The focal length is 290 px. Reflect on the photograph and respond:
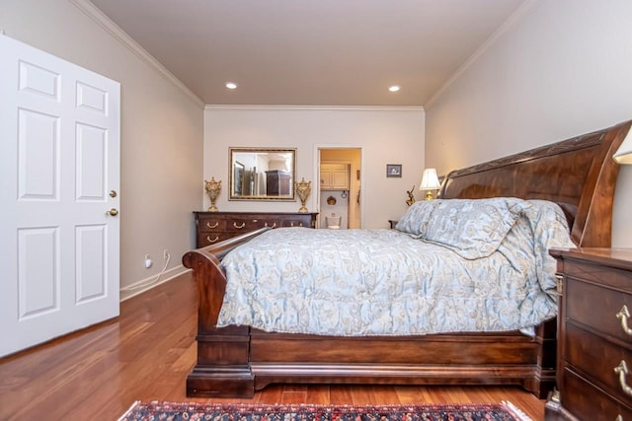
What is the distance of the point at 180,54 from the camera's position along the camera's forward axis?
311 cm

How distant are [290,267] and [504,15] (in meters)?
2.72

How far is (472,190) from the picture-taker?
8.62 feet

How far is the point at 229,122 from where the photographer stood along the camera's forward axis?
4734 millimetres

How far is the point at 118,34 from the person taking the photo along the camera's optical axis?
270 centimetres

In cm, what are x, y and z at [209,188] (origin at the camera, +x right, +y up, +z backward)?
(-173, 35, -467)

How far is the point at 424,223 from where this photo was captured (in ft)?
7.06

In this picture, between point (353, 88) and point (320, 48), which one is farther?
point (353, 88)

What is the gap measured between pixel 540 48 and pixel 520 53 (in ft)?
0.74

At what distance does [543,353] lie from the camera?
139 cm

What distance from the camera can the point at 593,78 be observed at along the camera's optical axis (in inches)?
65.7

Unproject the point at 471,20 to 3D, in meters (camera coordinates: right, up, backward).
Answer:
(1.33, 1.63, -2.45)

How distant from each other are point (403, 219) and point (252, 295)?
68.7 inches

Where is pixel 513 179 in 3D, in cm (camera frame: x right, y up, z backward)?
(143, 22, -208)

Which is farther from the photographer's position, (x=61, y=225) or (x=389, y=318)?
(x=61, y=225)

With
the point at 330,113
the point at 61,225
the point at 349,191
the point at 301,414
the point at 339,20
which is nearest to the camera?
the point at 301,414

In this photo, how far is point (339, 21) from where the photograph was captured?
248 centimetres

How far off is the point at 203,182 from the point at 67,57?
260cm

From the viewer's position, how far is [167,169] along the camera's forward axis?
364 centimetres

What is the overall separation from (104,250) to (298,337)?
1909mm

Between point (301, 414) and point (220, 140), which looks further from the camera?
point (220, 140)

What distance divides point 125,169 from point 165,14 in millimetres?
1466

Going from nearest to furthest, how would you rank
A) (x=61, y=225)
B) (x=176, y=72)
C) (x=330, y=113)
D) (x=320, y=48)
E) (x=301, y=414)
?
1. (x=301, y=414)
2. (x=61, y=225)
3. (x=320, y=48)
4. (x=176, y=72)
5. (x=330, y=113)
